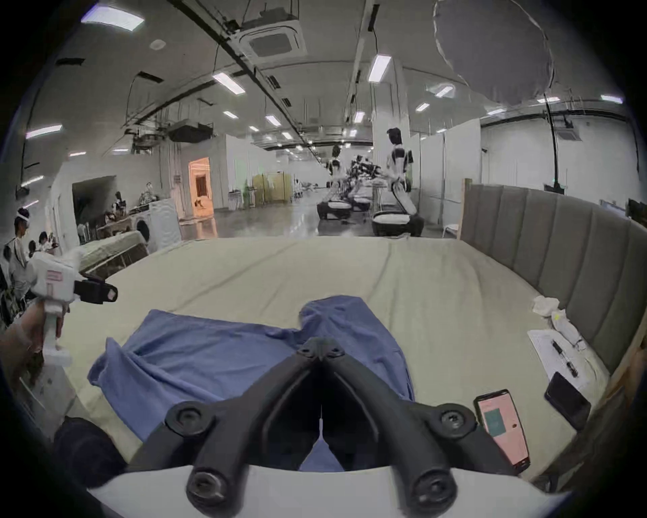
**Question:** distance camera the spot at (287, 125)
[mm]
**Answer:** 6686 mm.

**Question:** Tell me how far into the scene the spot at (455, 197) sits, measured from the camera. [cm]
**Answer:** 239.7 cm.

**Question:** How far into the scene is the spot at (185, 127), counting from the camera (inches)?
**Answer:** 162.7 in.

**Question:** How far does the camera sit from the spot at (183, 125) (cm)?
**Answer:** 401.0 cm.

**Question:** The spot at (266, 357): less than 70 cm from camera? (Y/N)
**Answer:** Y.

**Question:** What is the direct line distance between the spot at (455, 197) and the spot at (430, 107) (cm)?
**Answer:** 711.9 cm.

